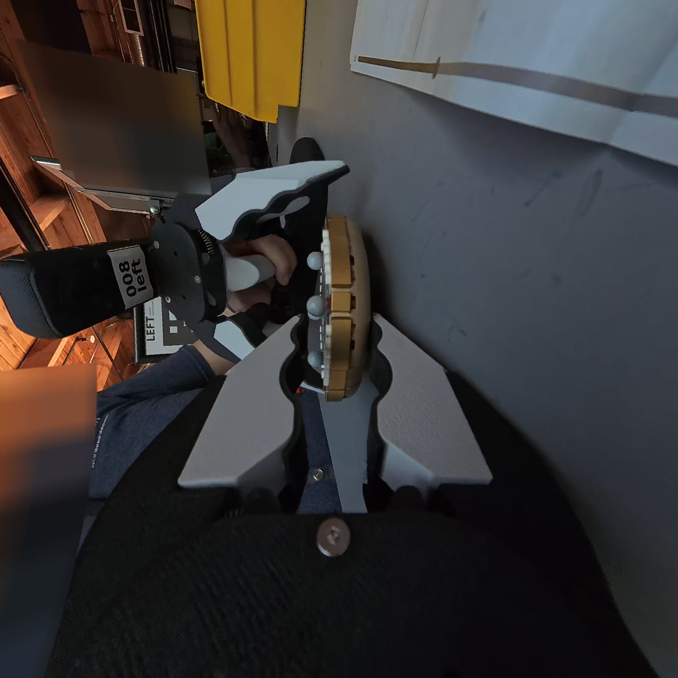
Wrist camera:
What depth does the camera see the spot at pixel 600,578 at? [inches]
approximately 1.9 inches
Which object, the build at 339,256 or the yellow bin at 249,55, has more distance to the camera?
the yellow bin
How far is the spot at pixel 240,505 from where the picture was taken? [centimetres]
approximately 6.6 centimetres
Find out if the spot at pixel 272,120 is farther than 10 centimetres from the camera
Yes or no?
yes
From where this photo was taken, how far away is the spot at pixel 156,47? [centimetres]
approximately 478.9 centimetres
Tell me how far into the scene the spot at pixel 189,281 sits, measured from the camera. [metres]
approximately 0.202 metres
